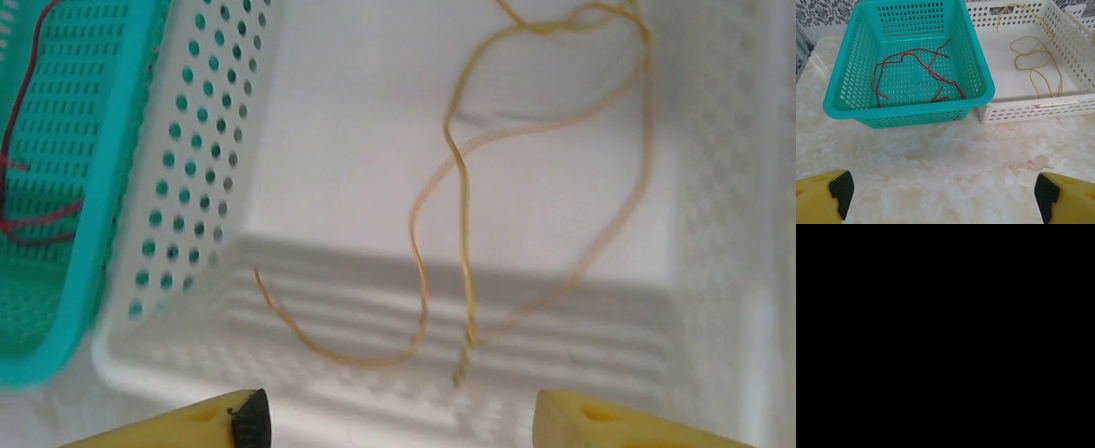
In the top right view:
Query: Is the teal basket @ (908, 100) further left than the gripper is?
Result: Yes
Query: How far ahead along the tool axis is the teal basket @ (908, 100) from the TCP? Roughly is fine. Tell me briefly.
Result: 0.30 m from the fingertips.
